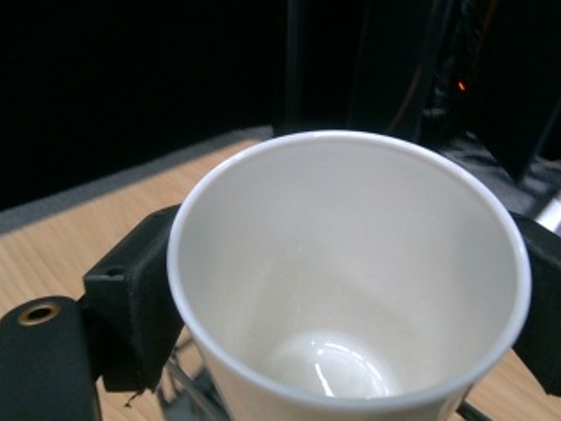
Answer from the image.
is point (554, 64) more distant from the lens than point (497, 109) No
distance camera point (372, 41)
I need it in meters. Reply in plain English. From the lens, point (372, 41) is about 1.31 metres away.
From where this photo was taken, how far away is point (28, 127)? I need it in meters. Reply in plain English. In camera coordinates, point (28, 127) has a depth of 1.09 metres.
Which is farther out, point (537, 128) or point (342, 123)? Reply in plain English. Measured from the camera, the farther of point (537, 128) and point (342, 123) is point (342, 123).
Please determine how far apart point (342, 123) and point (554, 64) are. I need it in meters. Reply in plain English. The estimated distance from point (554, 64) to point (342, 123) is 0.76 metres.
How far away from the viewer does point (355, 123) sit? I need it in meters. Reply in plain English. Point (355, 123) lies at roughly 1.53 metres from the camera.
